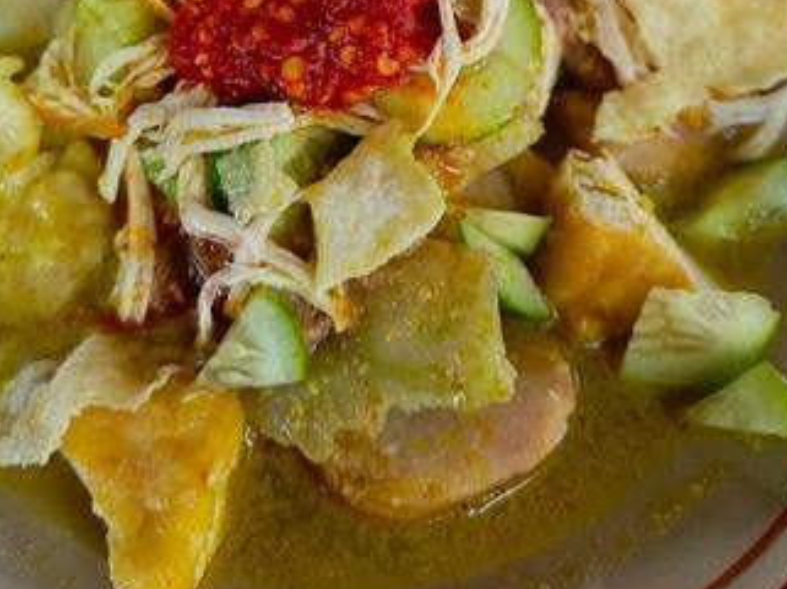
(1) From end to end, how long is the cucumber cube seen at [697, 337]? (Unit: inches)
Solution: 1.2 in
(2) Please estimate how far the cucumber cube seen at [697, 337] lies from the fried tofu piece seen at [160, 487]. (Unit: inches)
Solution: 4.2 in
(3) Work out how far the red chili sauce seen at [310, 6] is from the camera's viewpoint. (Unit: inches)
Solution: 14.3 in
